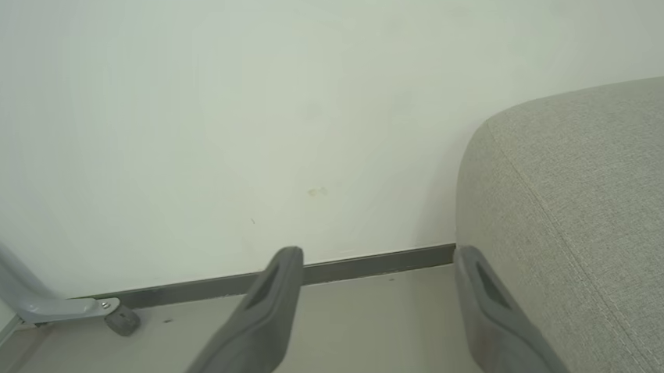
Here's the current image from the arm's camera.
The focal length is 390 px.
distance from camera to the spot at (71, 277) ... 0.847m
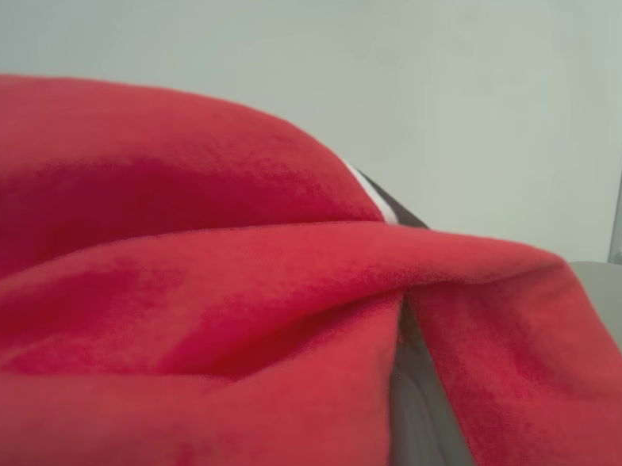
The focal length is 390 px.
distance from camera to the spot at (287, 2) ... 0.467m
